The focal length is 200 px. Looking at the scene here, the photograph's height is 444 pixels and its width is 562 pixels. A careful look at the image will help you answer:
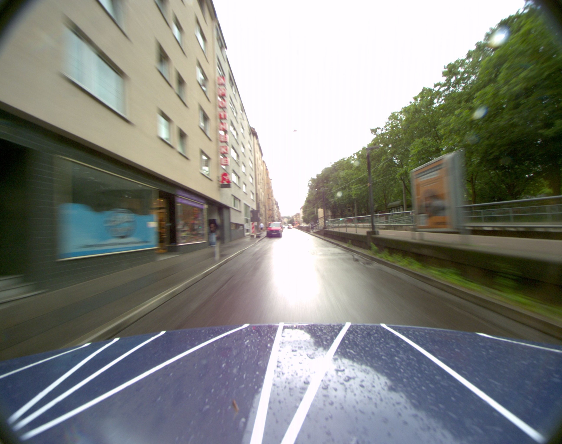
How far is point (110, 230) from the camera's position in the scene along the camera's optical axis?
567 cm

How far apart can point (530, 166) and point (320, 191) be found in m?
55.0

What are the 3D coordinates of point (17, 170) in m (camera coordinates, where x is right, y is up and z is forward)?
(-5.26, 1.08, 3.92)

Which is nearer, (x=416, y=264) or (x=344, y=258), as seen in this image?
(x=416, y=264)

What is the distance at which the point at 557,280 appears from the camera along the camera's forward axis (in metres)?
2.87

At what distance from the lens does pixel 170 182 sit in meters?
8.31

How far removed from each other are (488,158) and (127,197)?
24185 millimetres

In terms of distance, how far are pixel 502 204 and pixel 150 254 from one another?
123ft

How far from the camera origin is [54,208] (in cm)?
429

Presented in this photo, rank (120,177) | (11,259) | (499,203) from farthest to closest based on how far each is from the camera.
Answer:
(499,203), (120,177), (11,259)

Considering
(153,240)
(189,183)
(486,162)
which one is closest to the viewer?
(153,240)

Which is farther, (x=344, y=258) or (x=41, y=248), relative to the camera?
(x=344, y=258)

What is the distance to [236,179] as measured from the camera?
868 inches

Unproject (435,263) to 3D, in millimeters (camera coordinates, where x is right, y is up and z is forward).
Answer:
(3829, -969, 4939)

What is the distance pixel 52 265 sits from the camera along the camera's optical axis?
420cm

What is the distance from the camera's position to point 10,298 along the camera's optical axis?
370cm

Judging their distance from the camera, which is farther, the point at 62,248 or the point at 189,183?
the point at 189,183

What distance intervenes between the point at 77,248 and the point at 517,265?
31.3ft

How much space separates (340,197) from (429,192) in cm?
4369

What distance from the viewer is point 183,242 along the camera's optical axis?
35.5 ft

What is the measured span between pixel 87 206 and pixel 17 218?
5.73 meters

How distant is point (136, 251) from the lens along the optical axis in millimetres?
6648

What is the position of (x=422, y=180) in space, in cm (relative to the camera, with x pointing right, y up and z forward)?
(398, 124, 560)
